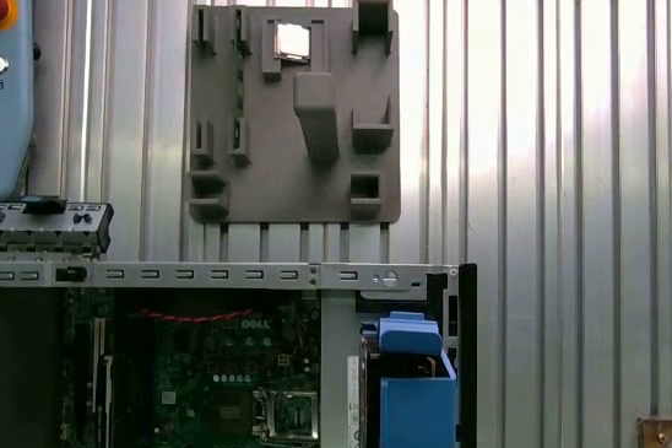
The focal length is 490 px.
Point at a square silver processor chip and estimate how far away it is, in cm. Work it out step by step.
Pixel: (292, 38)
Edge pixels: (292, 23), (292, 60)
Span in pixels = 60 - 23 = 37 px
True span ~ 3.6 cm
Distance = focal length * true span / span in pixels = 490 * 3.6 / 37 = 47.7 cm
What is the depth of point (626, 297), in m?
0.491
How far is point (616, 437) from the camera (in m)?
0.486
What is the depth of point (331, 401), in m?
0.322
